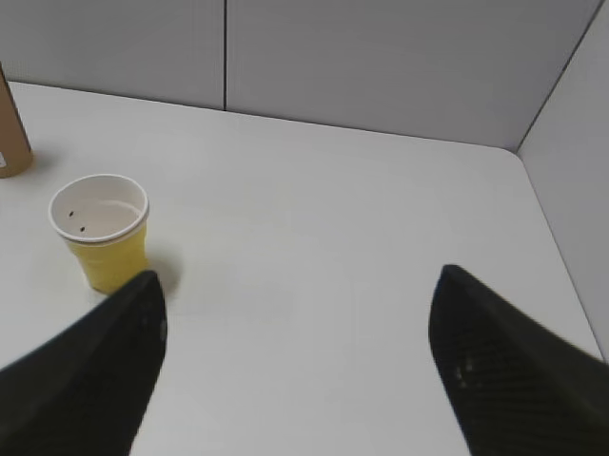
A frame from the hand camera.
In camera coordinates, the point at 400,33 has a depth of 51.8 centimeters.
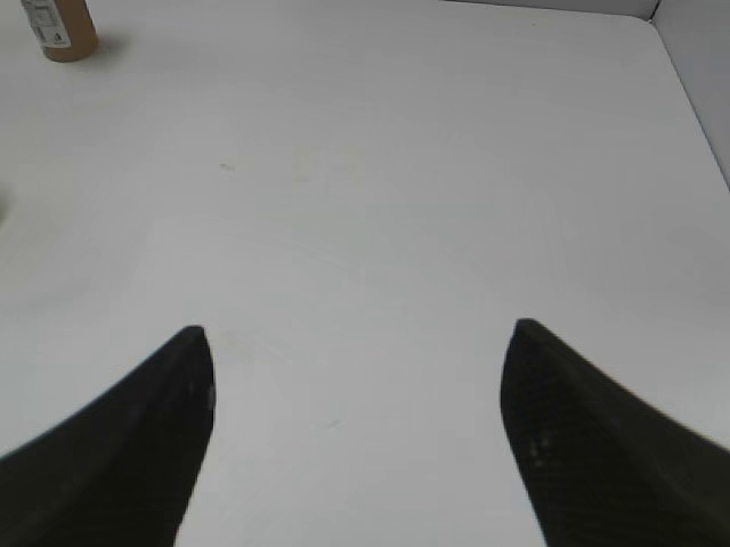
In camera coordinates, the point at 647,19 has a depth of 61.1 centimeters.
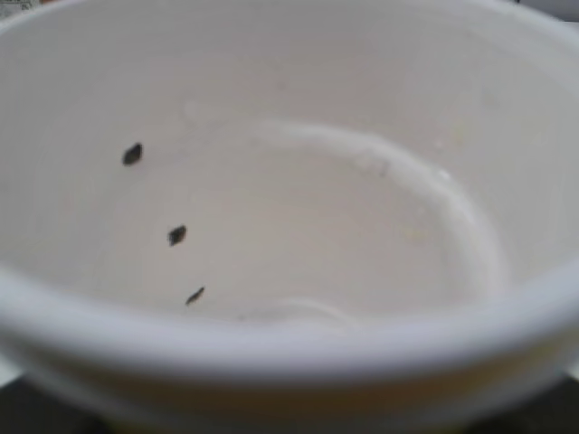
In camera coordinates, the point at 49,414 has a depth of 5.7 centimeters.
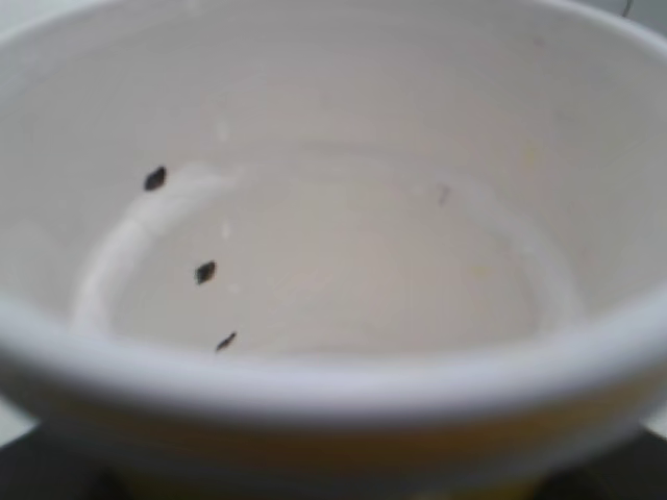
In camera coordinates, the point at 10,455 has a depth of 6.2 centimeters.
